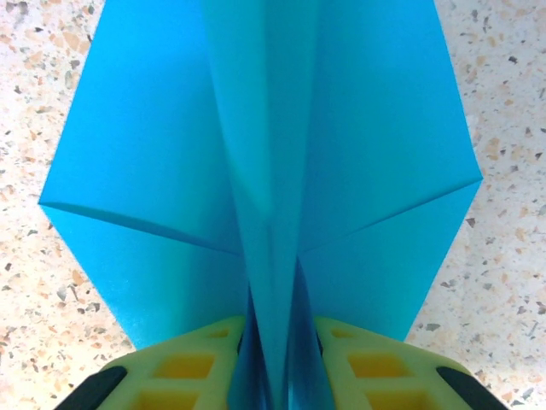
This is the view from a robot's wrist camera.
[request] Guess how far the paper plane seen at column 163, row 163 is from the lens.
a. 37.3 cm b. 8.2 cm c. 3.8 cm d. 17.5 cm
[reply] b. 8.2 cm
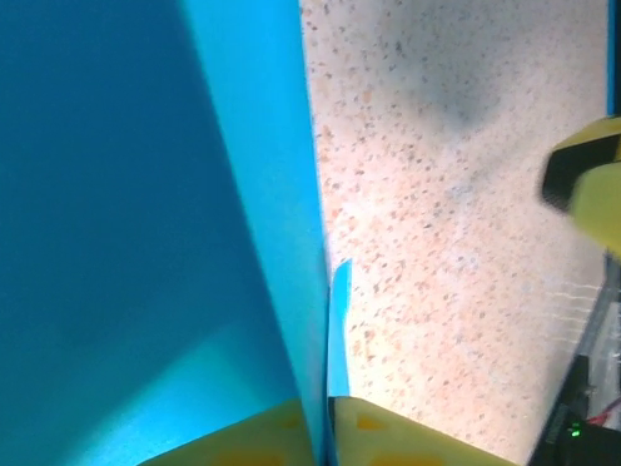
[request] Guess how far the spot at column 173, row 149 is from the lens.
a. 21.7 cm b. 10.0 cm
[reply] b. 10.0 cm
